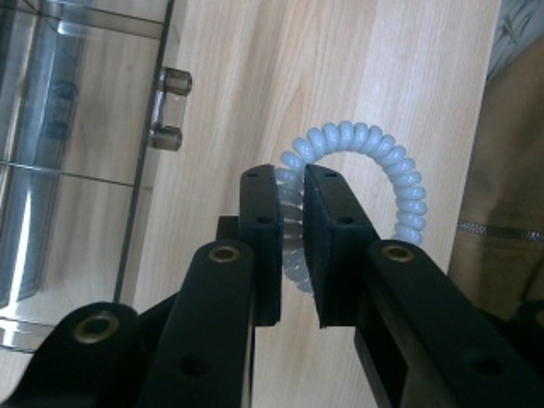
Tell me the distance from the camera to the surface at (247,102).
[A] 139 millimeters
[B] 243 millimeters
[C] 79 millimeters
Answer:
[B]
Please report the distance between the lens and the surface at (80,41).
[A] 391 millimeters
[B] 239 millimeters
[C] 89 millimeters
[D] 146 millimeters
Answer:
[B]
Tell me how far it is between the surface at (320,201) and the surface at (289,339).
[A] 300 millimeters
[B] 175 millimeters
[C] 880 millimeters
[D] 514 millimeters
Answer:
[B]
What's the distance to the surface at (320,201) from the camera position?
[A] 96 millimeters
[B] 352 millimeters
[C] 183 millimeters
Answer:
[A]
